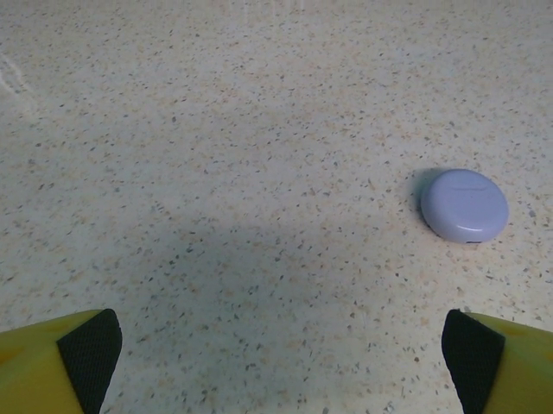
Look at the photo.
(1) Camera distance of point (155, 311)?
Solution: 18.6 cm
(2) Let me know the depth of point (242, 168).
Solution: 23.4 cm
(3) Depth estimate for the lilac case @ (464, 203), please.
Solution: 19.7 cm
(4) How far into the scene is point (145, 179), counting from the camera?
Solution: 23.0 cm
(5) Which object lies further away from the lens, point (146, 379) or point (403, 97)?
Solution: Point (403, 97)
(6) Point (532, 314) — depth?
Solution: 18.4 cm
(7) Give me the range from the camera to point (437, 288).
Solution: 19.2 cm
